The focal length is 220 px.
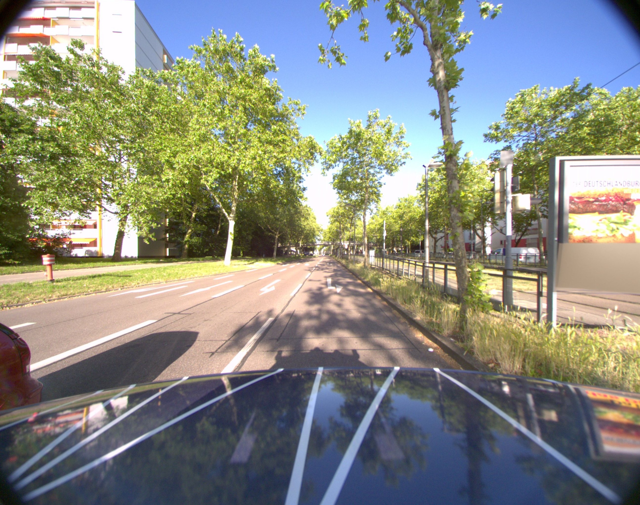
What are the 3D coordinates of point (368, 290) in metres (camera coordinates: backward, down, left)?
(-9.42, 1.47, -1.95)

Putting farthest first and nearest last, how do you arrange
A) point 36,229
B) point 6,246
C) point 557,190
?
point 36,229, point 6,246, point 557,190

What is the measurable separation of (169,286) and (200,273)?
501 cm

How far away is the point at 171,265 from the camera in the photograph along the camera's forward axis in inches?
802

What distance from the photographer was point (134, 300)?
8754 millimetres

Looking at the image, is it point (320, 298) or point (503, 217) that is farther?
point (320, 298)

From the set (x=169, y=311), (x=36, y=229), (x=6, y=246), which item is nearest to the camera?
(x=169, y=311)

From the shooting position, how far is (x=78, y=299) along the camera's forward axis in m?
8.92

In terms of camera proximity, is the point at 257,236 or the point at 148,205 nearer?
the point at 148,205

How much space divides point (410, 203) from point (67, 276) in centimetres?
4149

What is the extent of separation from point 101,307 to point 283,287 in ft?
21.6

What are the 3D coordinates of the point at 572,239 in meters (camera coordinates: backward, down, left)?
(-3.17, -0.22, -3.55)

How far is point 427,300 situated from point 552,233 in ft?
12.2

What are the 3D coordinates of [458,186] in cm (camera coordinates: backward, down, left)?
(-425, -131, -259)

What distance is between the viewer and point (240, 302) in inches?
314

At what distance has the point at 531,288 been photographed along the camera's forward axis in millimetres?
3699

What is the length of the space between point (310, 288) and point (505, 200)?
7741 mm

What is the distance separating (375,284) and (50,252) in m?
23.6

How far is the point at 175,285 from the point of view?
41.4 ft

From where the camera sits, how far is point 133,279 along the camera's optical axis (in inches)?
500

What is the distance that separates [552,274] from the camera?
10.6ft

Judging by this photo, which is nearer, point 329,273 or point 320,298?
point 320,298

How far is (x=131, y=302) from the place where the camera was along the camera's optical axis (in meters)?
8.51
